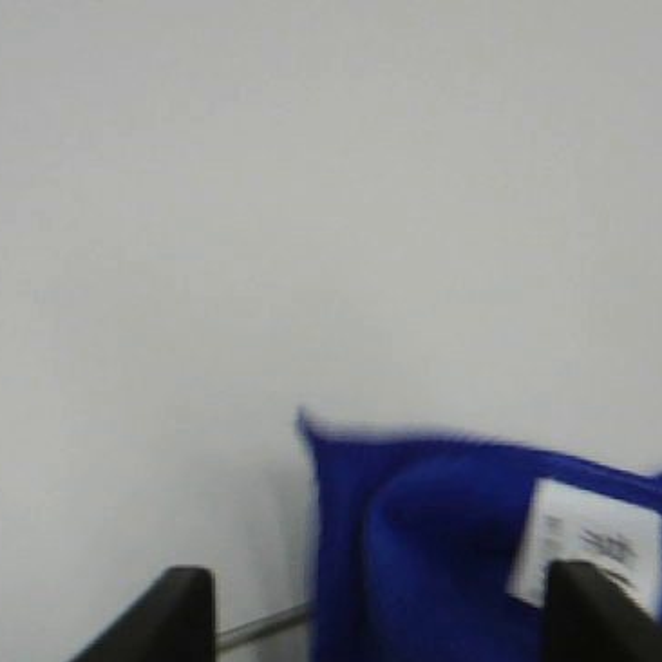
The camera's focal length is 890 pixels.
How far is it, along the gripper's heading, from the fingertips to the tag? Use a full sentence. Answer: The fingertips would draw level with the tag after a forward move of 2.8 in.
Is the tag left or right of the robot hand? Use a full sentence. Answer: Horizontally, the tag is offset from the gripper to the right.
